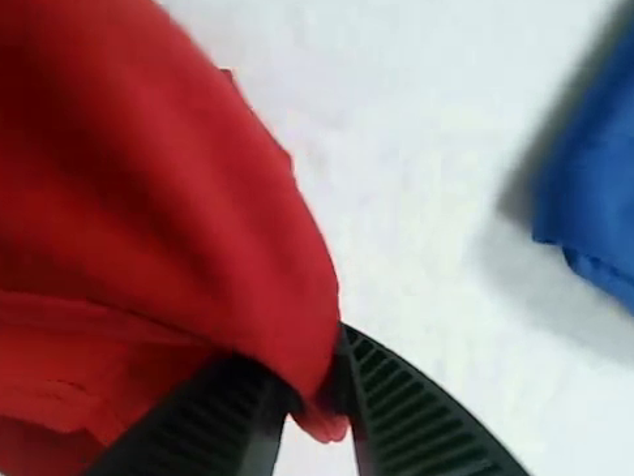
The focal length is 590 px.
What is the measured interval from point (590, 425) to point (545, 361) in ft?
0.094

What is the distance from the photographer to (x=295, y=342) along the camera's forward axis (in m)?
0.127

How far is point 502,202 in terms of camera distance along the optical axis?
193 mm

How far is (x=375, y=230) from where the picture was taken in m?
0.187

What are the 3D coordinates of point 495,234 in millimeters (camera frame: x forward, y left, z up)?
(193, -58, 1)

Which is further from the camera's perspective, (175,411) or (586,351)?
(586,351)

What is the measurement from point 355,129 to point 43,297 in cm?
10.0

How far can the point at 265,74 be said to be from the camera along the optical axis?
0.180 m

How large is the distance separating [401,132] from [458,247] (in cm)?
4.1

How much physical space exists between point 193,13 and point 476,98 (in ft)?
0.298

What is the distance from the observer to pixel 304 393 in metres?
0.121

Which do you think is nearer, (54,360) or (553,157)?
(54,360)

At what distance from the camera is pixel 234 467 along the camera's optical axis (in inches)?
3.41

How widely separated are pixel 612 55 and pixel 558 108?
0.079 feet

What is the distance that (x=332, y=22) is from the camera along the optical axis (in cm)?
18.2

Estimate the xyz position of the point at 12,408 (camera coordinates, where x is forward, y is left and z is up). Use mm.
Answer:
(153, 78, -44)

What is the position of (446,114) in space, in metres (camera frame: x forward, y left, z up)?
(0.188, -0.041, 0.039)

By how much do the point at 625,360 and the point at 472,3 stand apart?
0.130m

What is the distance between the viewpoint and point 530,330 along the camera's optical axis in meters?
0.196

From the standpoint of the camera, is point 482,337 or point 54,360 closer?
point 54,360

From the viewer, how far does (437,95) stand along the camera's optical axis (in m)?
0.188

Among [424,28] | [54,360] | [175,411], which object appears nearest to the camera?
[175,411]

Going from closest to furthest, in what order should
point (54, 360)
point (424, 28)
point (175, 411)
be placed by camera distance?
point (175, 411)
point (54, 360)
point (424, 28)
